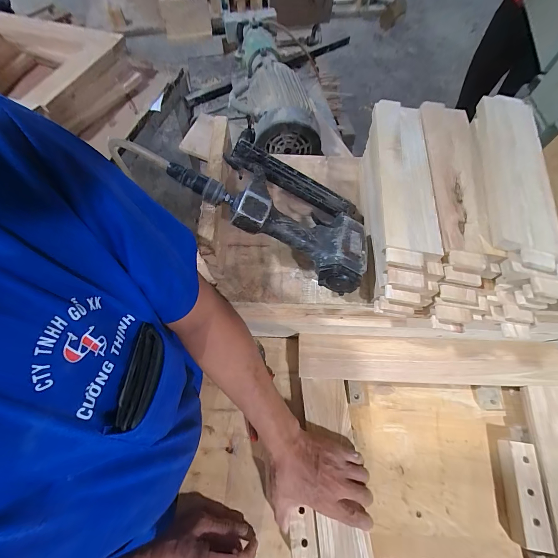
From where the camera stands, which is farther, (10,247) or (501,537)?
(501,537)

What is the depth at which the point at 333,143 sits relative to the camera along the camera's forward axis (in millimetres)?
853

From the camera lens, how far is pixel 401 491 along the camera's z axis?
46.0 centimetres

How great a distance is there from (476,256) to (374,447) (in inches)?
13.59

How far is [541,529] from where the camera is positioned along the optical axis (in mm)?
417

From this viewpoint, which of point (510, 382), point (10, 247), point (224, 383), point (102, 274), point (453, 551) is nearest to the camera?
point (10, 247)

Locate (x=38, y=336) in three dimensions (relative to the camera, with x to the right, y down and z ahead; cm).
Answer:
(-14.3, 3.4, 17.2)

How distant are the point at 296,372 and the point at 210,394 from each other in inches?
6.24

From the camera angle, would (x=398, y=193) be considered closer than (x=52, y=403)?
No

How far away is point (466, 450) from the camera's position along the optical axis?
48.1 cm

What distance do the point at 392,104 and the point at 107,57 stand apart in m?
0.847

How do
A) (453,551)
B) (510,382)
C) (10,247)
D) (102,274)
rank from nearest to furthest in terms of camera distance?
1. (10,247)
2. (102,274)
3. (453,551)
4. (510,382)

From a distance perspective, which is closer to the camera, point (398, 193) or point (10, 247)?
point (10, 247)

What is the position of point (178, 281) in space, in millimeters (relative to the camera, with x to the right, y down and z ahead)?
(-100, 3, 288)

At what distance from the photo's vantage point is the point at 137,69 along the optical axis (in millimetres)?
923

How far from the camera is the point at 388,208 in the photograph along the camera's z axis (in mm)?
406

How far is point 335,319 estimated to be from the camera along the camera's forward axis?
0.473 m

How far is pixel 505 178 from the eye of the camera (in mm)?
403

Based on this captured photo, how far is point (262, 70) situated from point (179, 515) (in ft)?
3.106

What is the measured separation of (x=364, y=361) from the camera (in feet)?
1.654

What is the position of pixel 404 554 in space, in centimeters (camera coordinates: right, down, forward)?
(18.5, 40.6, 42.5)

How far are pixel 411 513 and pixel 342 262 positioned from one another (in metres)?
0.410

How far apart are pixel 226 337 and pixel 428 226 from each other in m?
0.292
